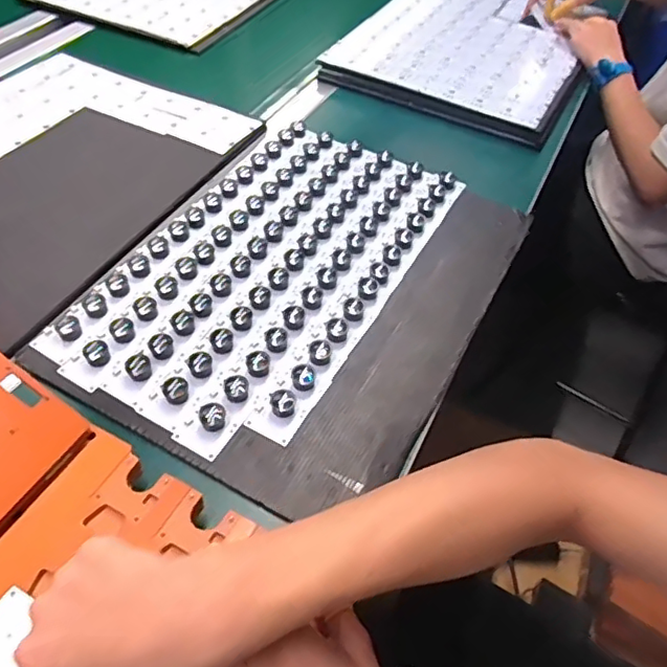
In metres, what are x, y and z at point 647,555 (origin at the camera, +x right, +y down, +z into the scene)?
(0.174, 0.123, 0.323)

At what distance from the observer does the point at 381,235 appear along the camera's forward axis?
68.0cm

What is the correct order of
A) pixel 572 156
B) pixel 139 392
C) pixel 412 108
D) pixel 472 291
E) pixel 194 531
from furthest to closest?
pixel 572 156 > pixel 412 108 > pixel 472 291 > pixel 139 392 > pixel 194 531

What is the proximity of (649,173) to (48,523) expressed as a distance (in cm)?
89.8

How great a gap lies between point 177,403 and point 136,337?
0.088m

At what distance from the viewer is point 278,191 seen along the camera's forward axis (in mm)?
723

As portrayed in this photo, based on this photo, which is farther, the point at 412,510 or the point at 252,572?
the point at 412,510

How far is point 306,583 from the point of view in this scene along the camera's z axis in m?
0.305

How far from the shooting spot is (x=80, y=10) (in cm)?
100.7

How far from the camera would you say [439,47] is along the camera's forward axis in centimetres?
95.7

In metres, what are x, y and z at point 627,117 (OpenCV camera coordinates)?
(0.449, -0.329, 0.898)

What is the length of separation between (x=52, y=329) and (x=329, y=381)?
0.884 ft

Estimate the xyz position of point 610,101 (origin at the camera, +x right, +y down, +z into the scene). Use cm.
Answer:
(43.5, -36.5, 92.4)

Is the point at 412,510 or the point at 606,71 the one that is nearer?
the point at 412,510

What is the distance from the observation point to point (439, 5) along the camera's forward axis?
42.46 inches

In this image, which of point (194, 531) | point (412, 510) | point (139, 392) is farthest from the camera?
point (139, 392)

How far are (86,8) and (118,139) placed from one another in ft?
1.398

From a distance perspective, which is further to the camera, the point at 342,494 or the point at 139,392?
the point at 139,392

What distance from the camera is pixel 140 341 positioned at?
56.5 cm

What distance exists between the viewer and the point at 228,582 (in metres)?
0.297

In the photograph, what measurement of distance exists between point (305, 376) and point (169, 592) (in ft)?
0.888

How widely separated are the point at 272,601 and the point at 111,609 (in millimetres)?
81

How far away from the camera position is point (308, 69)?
92.6 centimetres
